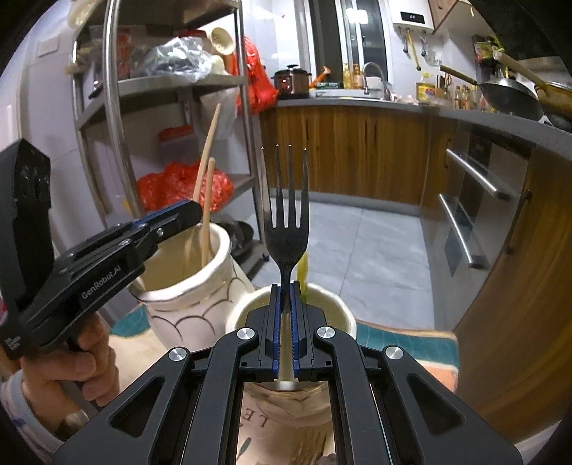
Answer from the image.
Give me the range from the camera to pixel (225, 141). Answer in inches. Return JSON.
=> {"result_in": 46.6}
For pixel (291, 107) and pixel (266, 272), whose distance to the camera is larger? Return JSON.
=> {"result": "pixel (291, 107)"}
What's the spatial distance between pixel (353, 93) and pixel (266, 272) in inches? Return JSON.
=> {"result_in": 62.8}
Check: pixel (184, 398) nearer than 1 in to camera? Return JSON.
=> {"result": false}
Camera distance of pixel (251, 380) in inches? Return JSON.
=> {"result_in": 2.6}
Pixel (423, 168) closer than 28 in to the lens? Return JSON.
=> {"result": false}
